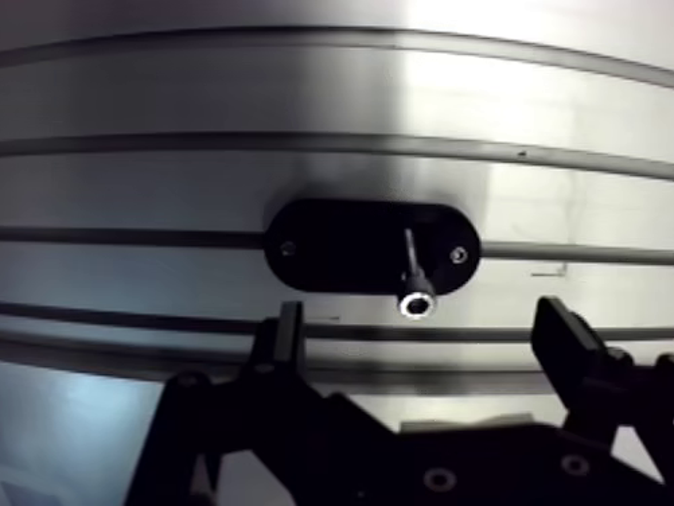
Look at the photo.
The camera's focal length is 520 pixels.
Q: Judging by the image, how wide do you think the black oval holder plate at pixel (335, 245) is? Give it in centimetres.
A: Roughly 4.4 centimetres.
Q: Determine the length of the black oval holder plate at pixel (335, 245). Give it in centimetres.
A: It measures roughly 10.4 centimetres.
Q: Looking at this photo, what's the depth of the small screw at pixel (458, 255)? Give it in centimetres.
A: Looks like 24.3 centimetres.
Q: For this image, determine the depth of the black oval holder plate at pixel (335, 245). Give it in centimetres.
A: The camera is 24.1 centimetres from the black oval holder plate at pixel (335, 245).
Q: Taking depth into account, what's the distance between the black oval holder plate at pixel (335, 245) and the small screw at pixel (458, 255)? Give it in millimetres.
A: Roughly 59 millimetres.
